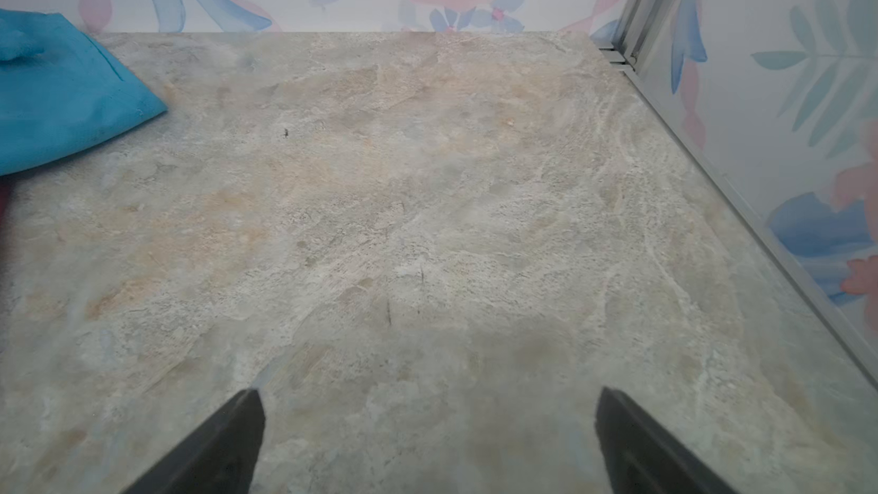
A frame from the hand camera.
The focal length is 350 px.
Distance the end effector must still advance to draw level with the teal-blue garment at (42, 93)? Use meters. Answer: 0.216 m
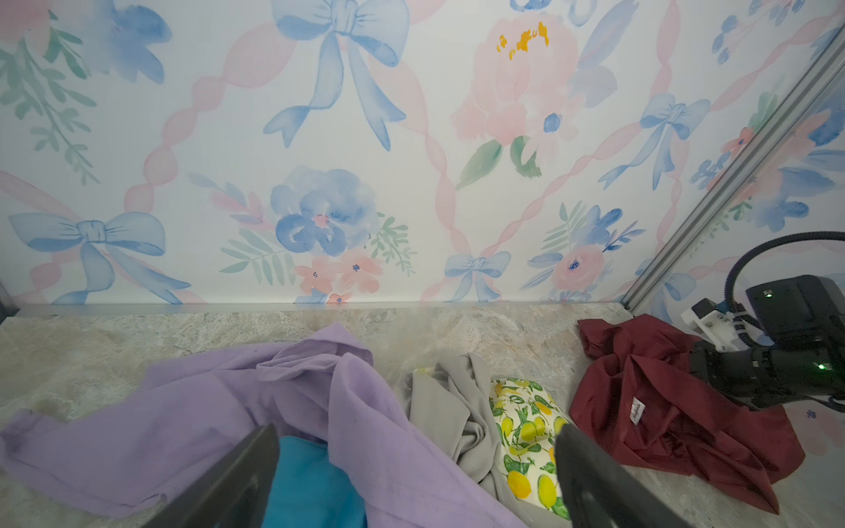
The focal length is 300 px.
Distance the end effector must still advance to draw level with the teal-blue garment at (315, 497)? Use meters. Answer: 0.078 m
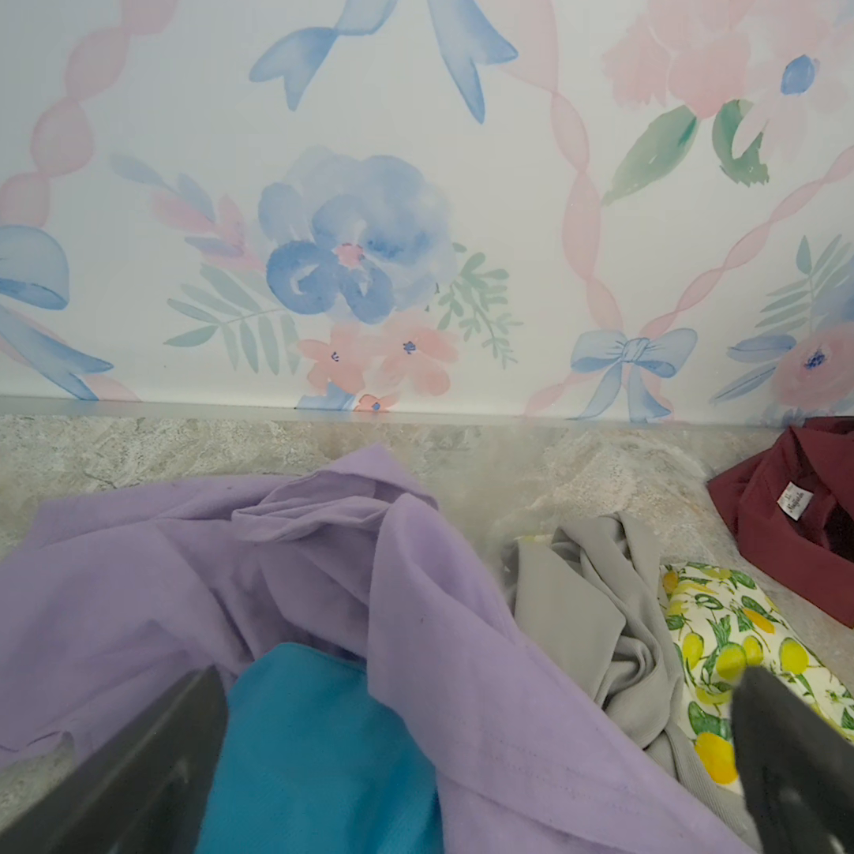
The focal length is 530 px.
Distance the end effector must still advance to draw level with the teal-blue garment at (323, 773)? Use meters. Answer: 0.074 m
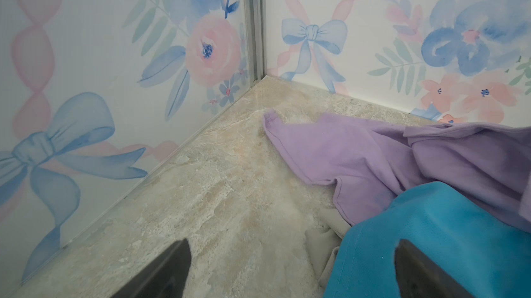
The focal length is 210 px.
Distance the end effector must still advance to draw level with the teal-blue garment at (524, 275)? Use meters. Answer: 0.024 m
